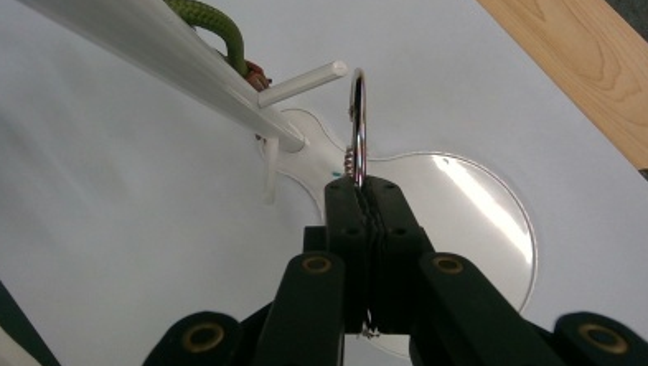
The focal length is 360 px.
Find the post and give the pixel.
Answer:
(162, 45)

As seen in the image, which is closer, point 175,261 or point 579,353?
point 579,353

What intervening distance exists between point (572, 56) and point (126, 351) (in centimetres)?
48.4

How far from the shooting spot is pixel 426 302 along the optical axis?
0.226 ft

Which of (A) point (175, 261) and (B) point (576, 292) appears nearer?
(B) point (576, 292)

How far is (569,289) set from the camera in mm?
281

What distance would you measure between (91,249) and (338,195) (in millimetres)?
328

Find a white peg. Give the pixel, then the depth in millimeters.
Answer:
(305, 81), 156 millimeters

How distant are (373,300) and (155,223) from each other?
299mm

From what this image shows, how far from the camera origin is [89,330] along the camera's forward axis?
1.114 feet

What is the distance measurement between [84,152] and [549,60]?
43.5 centimetres

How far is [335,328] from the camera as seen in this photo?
5.5 cm

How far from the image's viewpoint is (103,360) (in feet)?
1.105

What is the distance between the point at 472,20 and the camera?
0.974 ft

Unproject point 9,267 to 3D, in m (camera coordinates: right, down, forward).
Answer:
(-0.309, 0.084, 0.353)

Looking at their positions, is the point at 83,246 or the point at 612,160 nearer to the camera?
the point at 612,160

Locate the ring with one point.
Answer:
(356, 124)

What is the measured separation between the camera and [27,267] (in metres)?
0.350

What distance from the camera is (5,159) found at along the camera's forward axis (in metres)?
0.356

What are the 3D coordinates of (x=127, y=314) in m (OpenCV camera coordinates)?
(-0.183, 0.123, 0.335)
